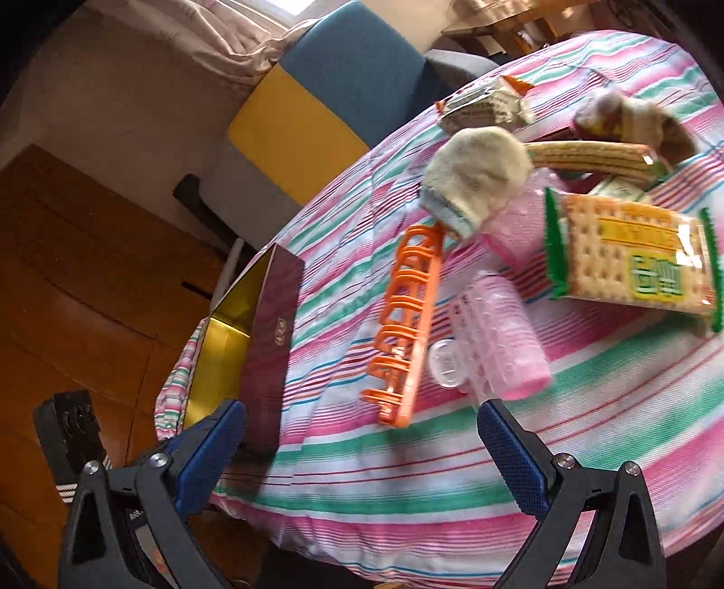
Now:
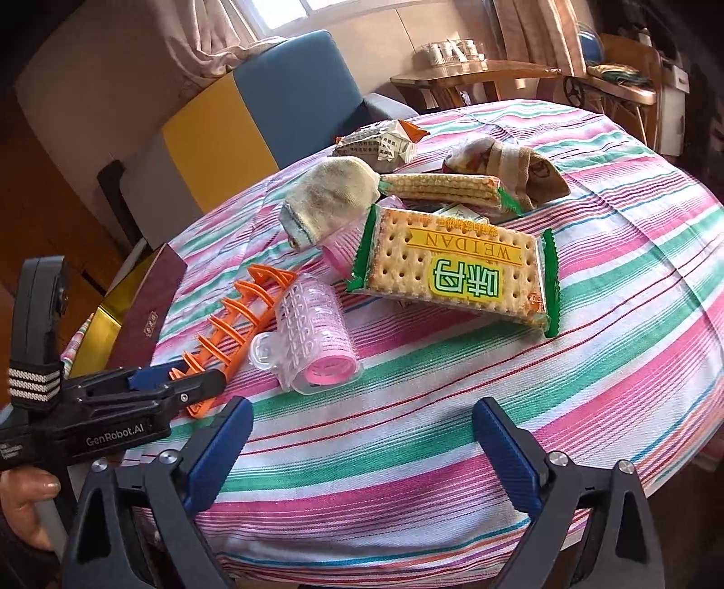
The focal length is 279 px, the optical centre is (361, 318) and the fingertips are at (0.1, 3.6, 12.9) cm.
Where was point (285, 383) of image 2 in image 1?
[476, 396]
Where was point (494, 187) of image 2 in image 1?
[646, 156]
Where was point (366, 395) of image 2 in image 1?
[562, 403]
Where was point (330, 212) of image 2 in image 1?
[489, 194]
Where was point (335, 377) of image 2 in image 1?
[533, 389]
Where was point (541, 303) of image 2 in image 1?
[713, 298]
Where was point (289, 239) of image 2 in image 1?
[434, 226]
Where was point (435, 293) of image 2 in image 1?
[636, 296]
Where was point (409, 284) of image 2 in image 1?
[612, 287]
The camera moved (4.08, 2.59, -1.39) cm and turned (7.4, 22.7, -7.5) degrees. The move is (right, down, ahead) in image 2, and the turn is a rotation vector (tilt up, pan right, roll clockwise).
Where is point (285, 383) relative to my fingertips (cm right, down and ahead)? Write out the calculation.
Match in image 1: (476, 396)
Lens distortion: too large to triangulate
Depth by eye: about 13.8 cm
Right of the camera: about -3.9 cm
Down from the camera: about 3.4 cm
From the fingertips = (right, down, depth) - fingertips = (-3.9, 3.4, 13.8) - (0.1, 3.6, 12.9) = (-4.0, -0.2, 0.9) cm
Is that point where the fingertips would close? maybe
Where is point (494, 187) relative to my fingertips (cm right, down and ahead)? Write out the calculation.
Match in image 1: (646, 156)
Lens distortion: too large to triangulate
Depth by eye: about 14.1 cm
Right of the camera: about 8.1 cm
Down from the camera: about -7.9 cm
From the fingertips = (right, down, depth) - fingertips = (8.1, -7.9, 14.1) - (0.1, 3.6, 12.9) = (8.0, -11.5, 1.2) cm
Is that point where the fingertips would close? no
